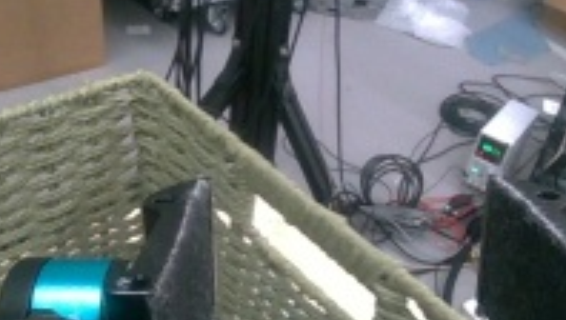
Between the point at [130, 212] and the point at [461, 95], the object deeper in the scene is the point at [461, 95].
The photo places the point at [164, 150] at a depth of 315 millimetres.
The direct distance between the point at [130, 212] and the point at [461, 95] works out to 1687 millimetres.
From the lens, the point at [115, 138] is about 321 millimetres away.
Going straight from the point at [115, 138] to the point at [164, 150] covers 27 millimetres.
